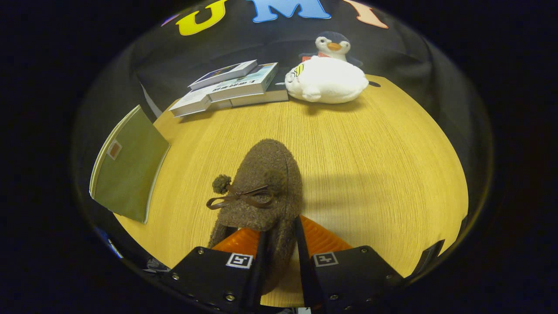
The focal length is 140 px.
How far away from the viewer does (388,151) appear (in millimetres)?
211

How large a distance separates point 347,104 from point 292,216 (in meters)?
0.310

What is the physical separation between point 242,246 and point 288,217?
2.26 inches

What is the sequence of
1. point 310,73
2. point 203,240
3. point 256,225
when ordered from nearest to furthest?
point 256,225 → point 203,240 → point 310,73

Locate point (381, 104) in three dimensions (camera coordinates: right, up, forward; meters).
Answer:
(0.265, 0.181, 0.287)

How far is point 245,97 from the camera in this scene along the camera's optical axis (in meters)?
0.324

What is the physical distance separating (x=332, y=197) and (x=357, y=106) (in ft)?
0.858

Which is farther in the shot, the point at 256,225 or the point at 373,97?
the point at 373,97

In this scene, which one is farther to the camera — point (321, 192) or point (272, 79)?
point (272, 79)

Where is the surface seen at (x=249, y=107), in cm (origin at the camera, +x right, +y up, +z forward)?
(-9.1, 16.9, 34.7)

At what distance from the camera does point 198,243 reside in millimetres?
165

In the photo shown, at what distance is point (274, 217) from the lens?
121 millimetres

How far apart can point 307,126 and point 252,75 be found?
0.264 m

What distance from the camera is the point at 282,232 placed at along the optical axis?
0.116 m

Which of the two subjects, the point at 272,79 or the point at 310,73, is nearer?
the point at 310,73

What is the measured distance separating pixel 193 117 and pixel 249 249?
0.465m

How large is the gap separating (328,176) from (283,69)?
47.6 centimetres

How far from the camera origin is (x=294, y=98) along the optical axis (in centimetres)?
33.6

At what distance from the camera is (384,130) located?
0.780ft

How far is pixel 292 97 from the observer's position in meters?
0.340

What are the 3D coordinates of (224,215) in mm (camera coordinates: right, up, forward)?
(-56, -57, 118)

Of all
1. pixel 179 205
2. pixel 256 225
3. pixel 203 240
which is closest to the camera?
pixel 256 225

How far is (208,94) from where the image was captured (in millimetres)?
317
